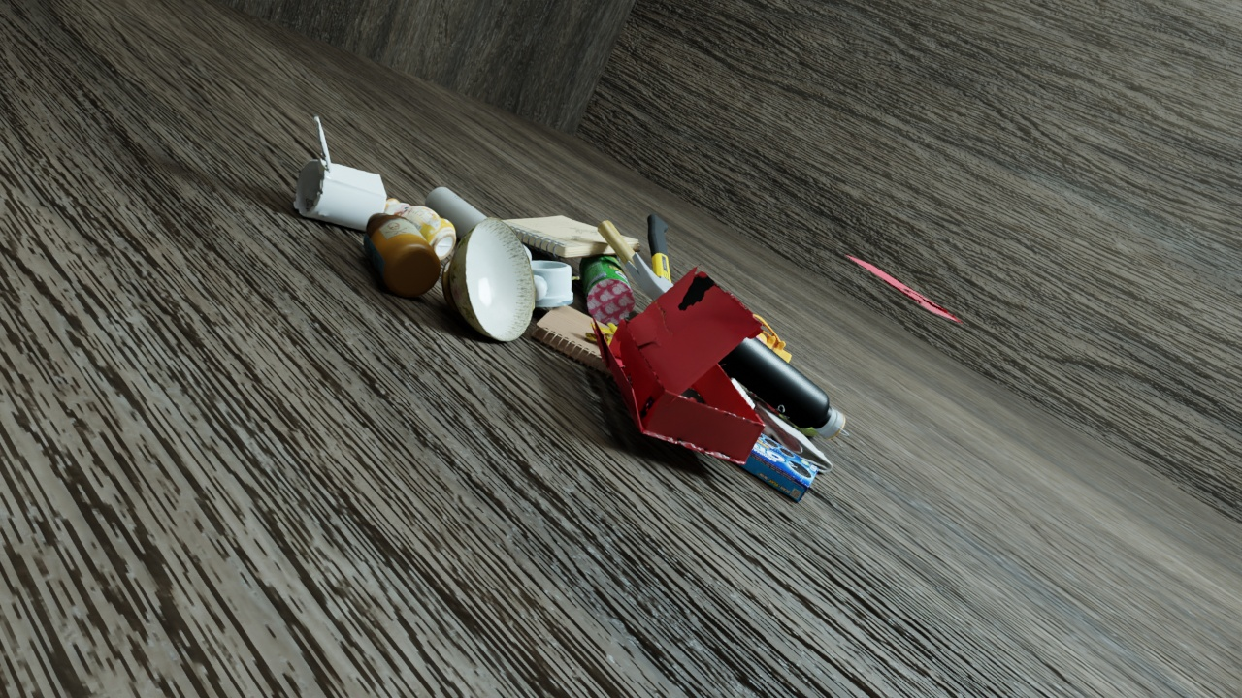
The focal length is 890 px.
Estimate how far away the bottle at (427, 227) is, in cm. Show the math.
Edge pixels: (387, 199), (450, 254)
Real size across the view ≈ 11.4 cm
Size in the image = √((450 − 387)² + (254 − 199)²) = 84 px
Distance from the camera = focal length × real size / size in the image = 890 × 11.4 / 84 = 120.8 cm
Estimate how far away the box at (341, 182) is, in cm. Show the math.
Edge pixels: (319, 117), (294, 208)
Real size across the view ≈ 11.9 cm
Size in the image = √((319 − 294)² + (208 − 117)²) = 94 px
Distance from the camera = focal length × real size / size in the image = 890 × 11.9 / 94 = 112.7 cm
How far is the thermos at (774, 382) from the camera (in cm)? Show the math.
Edge pixels: (733, 349), (839, 432)
Real size across the view ≈ 18.1 cm
Size in the image = √((839 − 733)² + (432 − 349)²) = 135 px
Distance from the camera = focal length × real size / size in the image = 890 × 18.1 / 135 = 119.3 cm
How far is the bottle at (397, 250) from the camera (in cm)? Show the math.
Edge pixels: (376, 213), (424, 293)
Real size across the view ≈ 11.3 cm
Size in the image = √((424 − 376)² + (293 − 213)²) = 93 px
Distance from the camera = focal length × real size / size in the image = 890 × 11.3 / 93 = 108.1 cm
